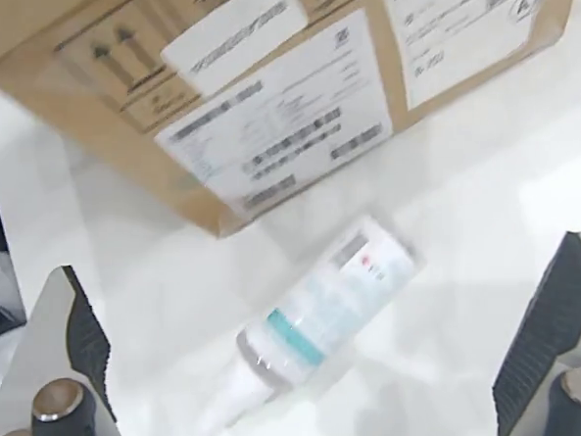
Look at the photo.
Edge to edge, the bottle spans 3.5 centimeters.
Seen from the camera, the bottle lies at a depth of 22.7 centimeters.
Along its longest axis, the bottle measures 14.3 centimeters.
